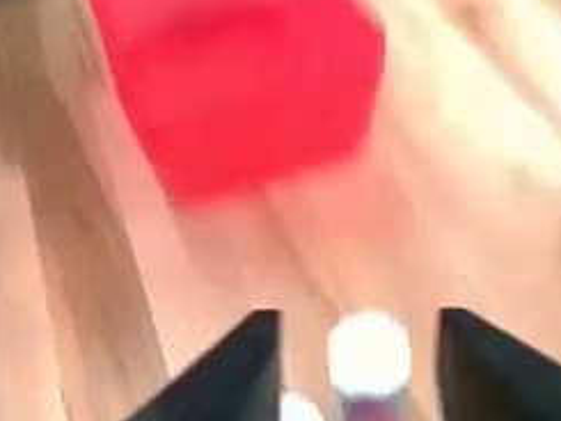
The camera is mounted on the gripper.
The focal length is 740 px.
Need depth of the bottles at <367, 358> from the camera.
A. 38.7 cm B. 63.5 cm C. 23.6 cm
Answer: C
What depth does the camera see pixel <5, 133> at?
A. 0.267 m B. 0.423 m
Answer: B
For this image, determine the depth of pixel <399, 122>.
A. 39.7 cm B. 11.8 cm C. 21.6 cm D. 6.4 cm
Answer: A
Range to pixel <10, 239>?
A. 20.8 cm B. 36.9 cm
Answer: B
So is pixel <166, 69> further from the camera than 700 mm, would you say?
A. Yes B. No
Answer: B
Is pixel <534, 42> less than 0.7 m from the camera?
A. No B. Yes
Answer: B
